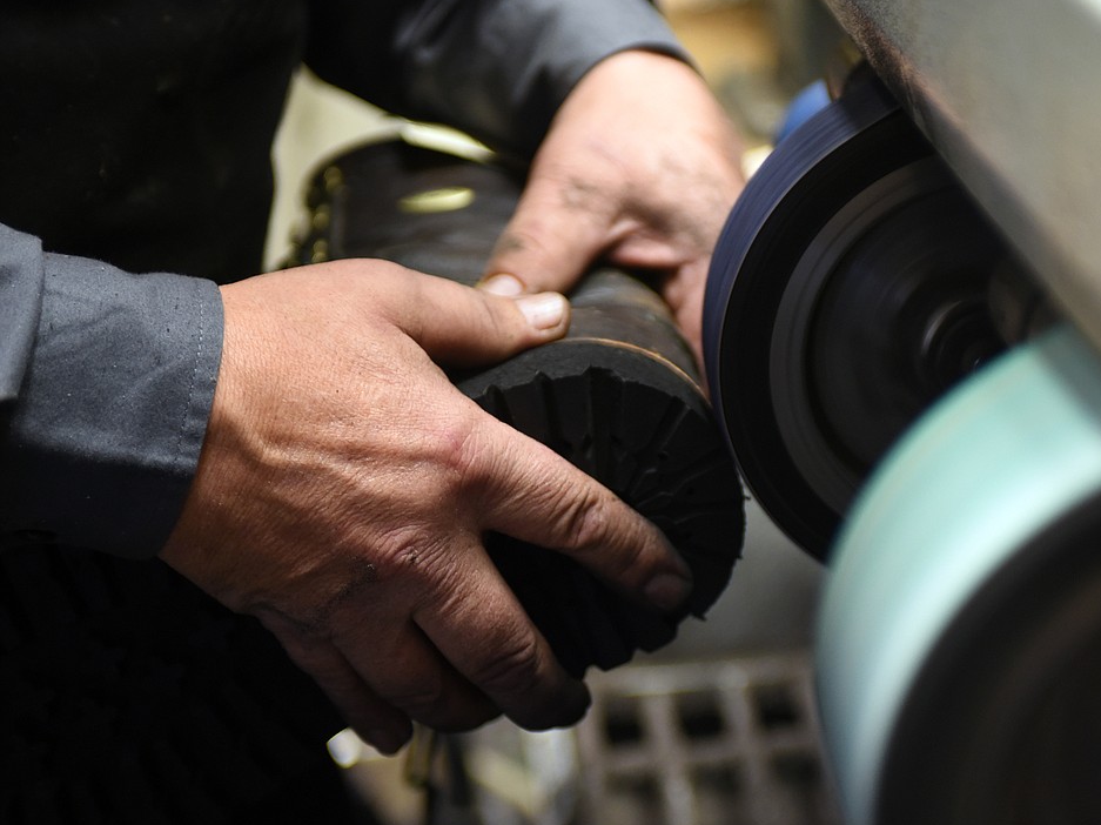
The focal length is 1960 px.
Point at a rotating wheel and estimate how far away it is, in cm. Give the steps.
Location: (840, 306)
Edges: (786, 532), (894, 104)
Size in pixels = √((894 - 786)² + (532 - 104)²) = 441 px
True size ≈ 15.3 cm
Distance from the camera = focal length · true size / size in pixels = 1960 · 15.3 / 441 = 68.0 cm
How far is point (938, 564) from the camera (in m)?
0.504
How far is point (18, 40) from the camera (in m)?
0.667
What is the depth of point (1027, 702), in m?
0.500
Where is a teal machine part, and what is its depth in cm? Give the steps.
Location: (957, 535)
Edges: (833, 766), (1085, 346)
Size in pixels = √((1085 - 833)² + (766 - 346)²) = 490 px
True size ≈ 12.8 cm
Distance from the camera = focal length · true size / size in pixels = 1960 · 12.8 / 490 = 51.2 cm
